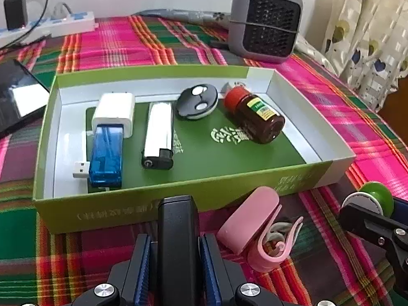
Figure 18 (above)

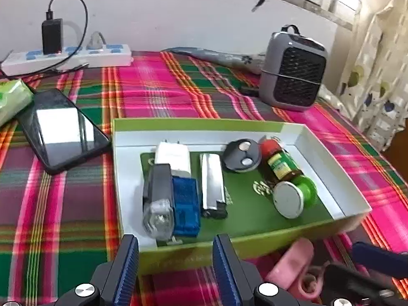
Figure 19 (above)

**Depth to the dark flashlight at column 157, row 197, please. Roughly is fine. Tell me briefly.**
Approximately 0.17 m.

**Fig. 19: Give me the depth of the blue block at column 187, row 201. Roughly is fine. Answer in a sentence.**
It's 0.20 m away.

